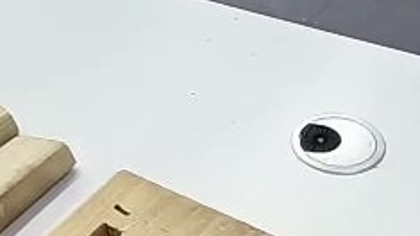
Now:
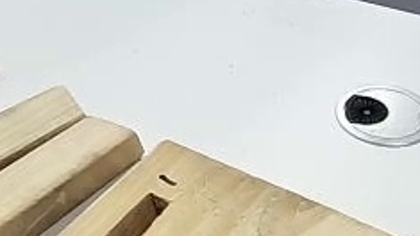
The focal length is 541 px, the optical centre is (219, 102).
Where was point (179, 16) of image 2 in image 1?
[146, 44]
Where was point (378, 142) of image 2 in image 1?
[329, 170]
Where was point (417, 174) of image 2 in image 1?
[364, 201]
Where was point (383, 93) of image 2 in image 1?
[337, 122]
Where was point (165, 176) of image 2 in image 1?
[119, 205]
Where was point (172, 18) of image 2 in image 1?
[139, 46]
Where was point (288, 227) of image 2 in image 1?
out of view
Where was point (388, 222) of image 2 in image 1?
out of view
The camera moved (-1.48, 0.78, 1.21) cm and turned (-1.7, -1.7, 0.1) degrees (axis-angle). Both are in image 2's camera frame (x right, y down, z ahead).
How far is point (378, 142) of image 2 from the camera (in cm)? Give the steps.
Match in image 1: (329, 170)
Lens distortion: small
Corrected for the turn = (329, 170) rotated by (1.7, 1.7, -0.1) degrees = (346, 154)
Parallax in x = 346 − 378 = -32 px
Pixels from centre = 346 − 219 = 127 px
Depth = (focal length × move right − pixels from centre × move ahead) / parallax = (541 × (-1.48) − 127 × 1.21) / (-32) = (-800.68 − 153.67) / (-32) = -954.35 / (-32) = 29.8 cm
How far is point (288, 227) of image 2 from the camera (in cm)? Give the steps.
Match in image 1: out of view, so can't triangulate
Depth by eye ≈ 22.9 cm
